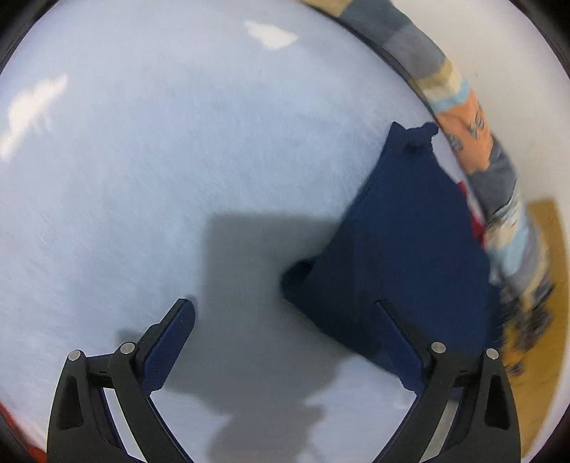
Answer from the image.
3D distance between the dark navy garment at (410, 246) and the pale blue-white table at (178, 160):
8.5 inches.
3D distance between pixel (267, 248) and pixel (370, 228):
3.6 inches.
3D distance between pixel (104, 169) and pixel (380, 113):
12.3 inches.
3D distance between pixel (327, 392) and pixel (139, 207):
7.3 inches.
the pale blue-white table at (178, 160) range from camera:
4.8 inches.
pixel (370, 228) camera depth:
6.9 inches.
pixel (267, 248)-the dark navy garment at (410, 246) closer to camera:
Pixel (267, 248).
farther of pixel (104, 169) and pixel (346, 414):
Pixel (346, 414).
